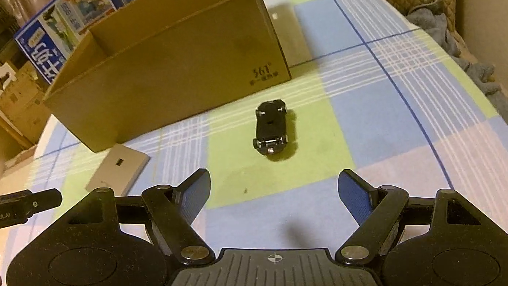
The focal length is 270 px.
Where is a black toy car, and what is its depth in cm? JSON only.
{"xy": [271, 127], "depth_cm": 27.0}
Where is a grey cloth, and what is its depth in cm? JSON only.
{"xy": [434, 22], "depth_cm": 66.0}
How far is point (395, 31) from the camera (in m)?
0.345
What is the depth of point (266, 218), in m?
0.227
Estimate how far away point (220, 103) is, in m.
0.346
